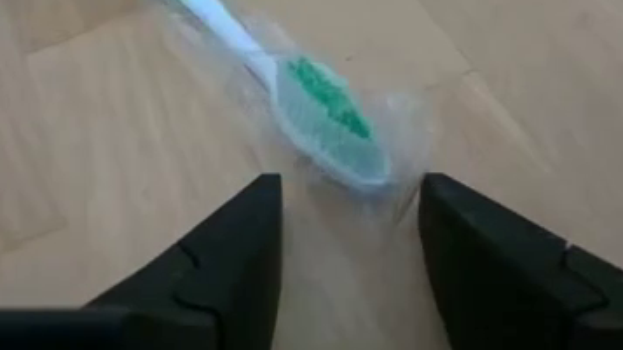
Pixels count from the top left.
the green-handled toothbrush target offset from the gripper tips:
Left: 0.5 cm, then up: 0.8 cm, then forward: 1.8 cm.
